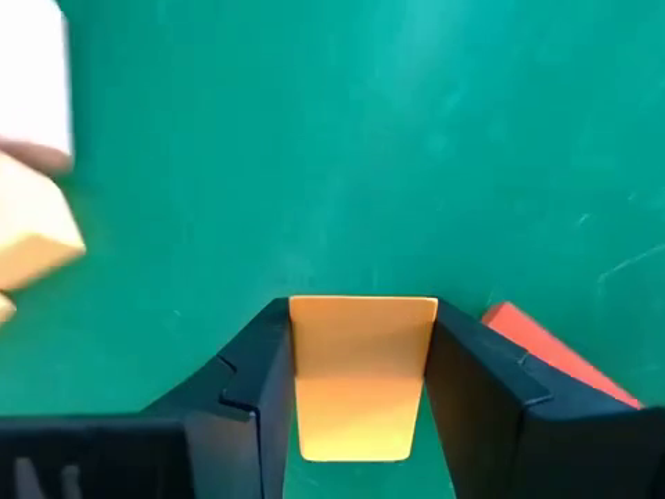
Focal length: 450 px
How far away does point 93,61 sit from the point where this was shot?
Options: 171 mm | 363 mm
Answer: 171 mm
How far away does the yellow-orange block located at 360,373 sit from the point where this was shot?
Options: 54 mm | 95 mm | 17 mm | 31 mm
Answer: 95 mm
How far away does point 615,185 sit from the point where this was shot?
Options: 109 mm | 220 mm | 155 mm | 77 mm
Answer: 155 mm
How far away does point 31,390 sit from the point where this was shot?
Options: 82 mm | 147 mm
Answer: 147 mm
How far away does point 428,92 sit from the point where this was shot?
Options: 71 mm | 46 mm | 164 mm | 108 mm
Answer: 164 mm
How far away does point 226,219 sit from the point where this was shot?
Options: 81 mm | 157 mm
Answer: 157 mm
